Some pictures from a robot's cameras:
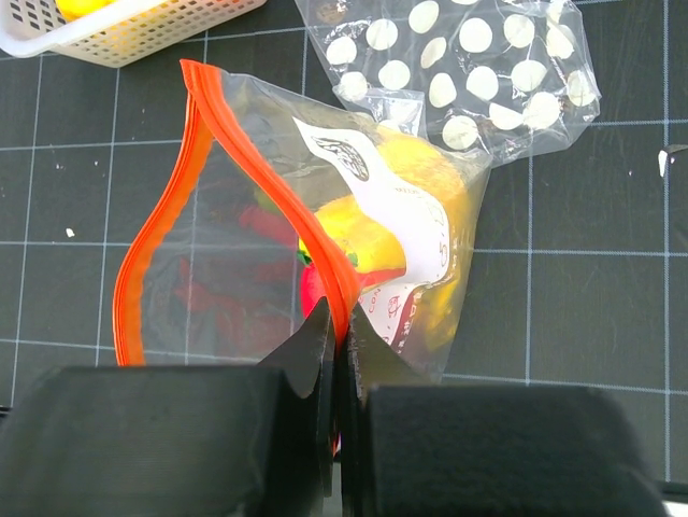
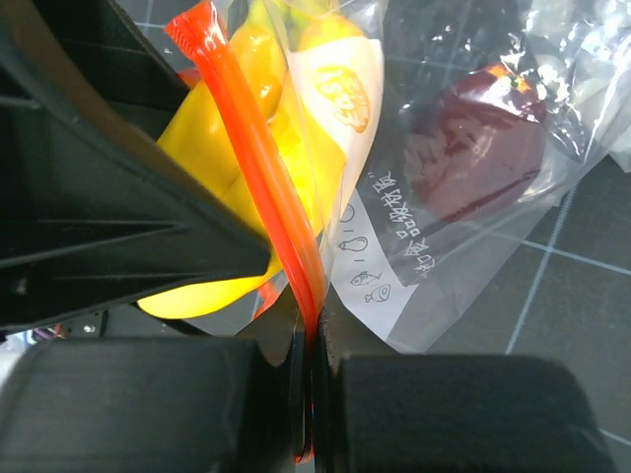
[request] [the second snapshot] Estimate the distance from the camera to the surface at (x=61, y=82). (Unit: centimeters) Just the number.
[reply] 7.6
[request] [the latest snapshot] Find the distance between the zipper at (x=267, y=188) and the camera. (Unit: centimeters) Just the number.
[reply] 10.5
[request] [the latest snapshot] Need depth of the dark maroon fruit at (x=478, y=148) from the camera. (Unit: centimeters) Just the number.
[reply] 27.8
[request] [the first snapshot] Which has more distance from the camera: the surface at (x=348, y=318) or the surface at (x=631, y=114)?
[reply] surface at (x=631, y=114)
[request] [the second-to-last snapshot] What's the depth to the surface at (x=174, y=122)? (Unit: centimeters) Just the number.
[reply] 43.5
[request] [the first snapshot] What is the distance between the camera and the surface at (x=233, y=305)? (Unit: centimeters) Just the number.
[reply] 40.0
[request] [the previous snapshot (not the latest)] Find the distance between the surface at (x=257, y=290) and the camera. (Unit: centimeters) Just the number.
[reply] 39.5
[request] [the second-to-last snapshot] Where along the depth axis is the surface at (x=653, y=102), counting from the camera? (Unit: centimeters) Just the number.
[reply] 34.3
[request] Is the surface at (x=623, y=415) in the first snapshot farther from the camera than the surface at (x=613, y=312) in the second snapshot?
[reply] No.
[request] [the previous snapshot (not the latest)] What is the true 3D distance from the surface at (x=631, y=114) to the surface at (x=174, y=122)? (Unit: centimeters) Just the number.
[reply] 42.5
